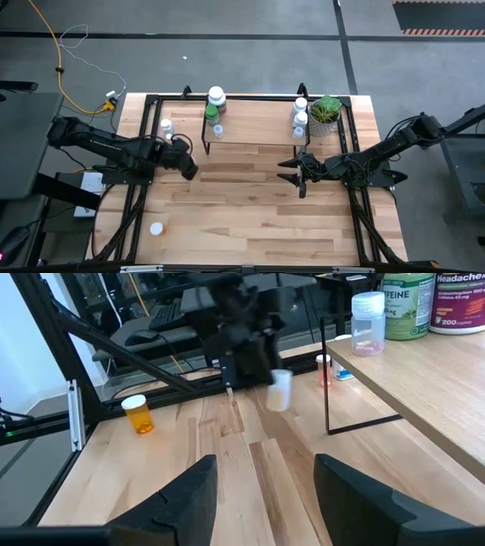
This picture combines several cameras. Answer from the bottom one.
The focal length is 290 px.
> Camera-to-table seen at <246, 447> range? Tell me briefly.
Depth: 0.473 m.
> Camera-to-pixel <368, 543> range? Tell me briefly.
Depth: 0.068 m.
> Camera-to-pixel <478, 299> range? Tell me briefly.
Depth: 0.298 m.
